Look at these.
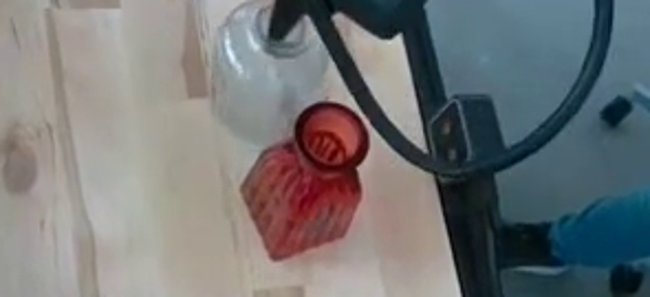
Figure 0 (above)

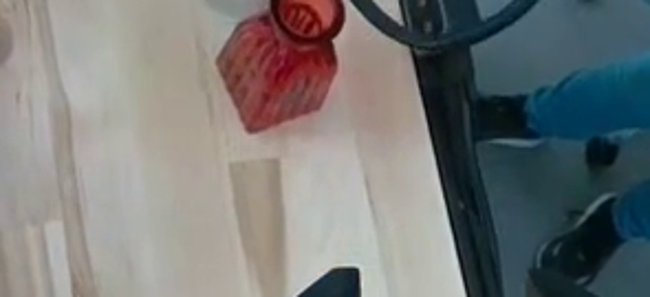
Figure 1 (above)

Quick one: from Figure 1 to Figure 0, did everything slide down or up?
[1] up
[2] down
2

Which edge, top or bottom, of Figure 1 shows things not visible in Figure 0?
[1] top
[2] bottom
2

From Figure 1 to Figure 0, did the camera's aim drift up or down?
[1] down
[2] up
2

